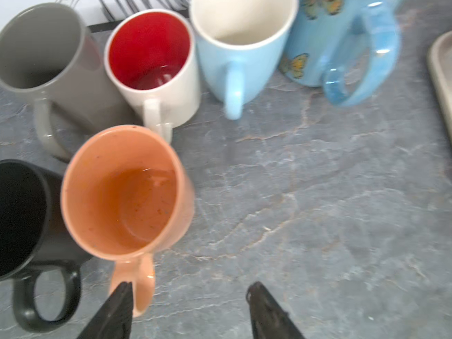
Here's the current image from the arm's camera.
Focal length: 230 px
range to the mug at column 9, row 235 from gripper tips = 0.205 meters
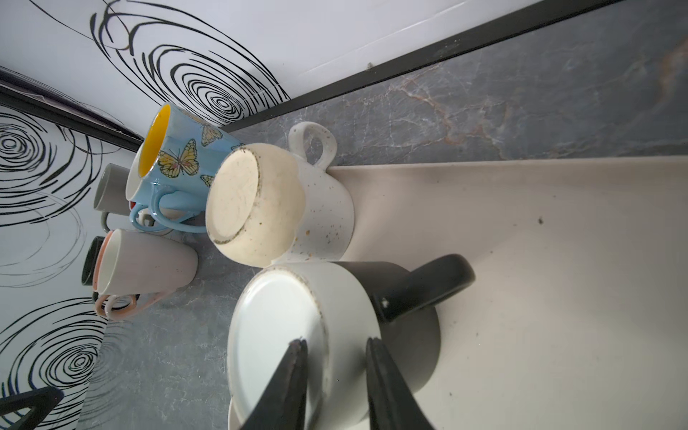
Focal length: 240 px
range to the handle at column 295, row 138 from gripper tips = 0.157 meters
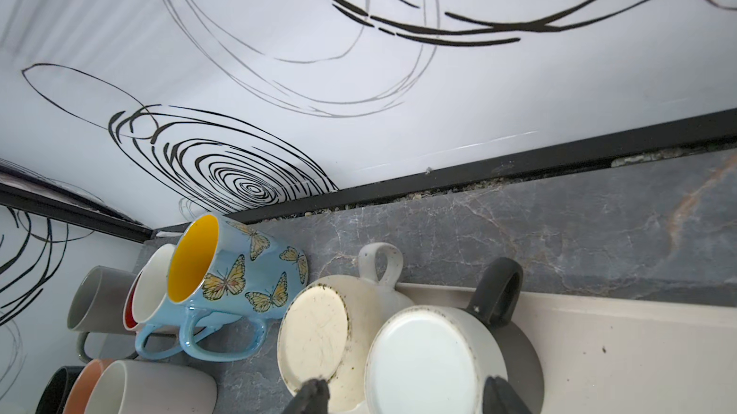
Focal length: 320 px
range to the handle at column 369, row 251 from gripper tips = 0.174 meters
